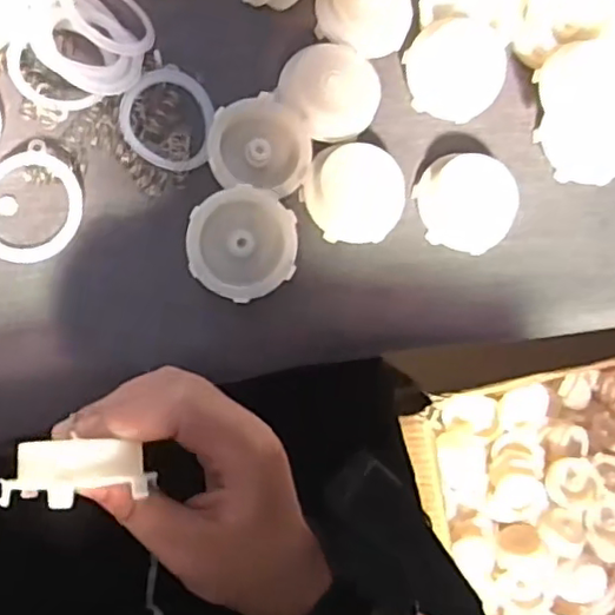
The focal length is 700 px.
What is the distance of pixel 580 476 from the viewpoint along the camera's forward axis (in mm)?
829

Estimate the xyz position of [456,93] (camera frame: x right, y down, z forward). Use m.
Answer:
(0.083, -0.120, 0.409)

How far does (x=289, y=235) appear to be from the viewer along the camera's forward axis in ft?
1.15

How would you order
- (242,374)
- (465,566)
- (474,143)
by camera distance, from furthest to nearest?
(465,566)
(474,143)
(242,374)

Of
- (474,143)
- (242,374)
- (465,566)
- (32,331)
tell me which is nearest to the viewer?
(32,331)

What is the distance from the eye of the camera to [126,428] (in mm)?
242

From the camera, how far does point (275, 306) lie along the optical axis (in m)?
0.37

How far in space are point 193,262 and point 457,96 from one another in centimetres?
18.2

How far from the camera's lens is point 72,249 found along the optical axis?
0.34 metres

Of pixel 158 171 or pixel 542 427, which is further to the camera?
pixel 542 427

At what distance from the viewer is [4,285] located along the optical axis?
332 millimetres

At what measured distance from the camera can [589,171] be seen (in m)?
0.42

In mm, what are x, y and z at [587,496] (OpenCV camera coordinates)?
(307, 210, 824)

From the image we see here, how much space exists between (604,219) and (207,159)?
0.23 m

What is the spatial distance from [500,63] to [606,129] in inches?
2.82

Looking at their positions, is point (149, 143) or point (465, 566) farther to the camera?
point (465, 566)

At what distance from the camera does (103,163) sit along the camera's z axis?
0.35 metres

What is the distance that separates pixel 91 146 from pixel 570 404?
0.74 m

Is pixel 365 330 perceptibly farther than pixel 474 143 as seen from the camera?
No

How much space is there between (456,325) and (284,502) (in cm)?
16.4

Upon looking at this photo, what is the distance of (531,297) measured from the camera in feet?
1.33

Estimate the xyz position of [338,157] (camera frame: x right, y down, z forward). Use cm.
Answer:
(1.5, -7.8, 37.0)
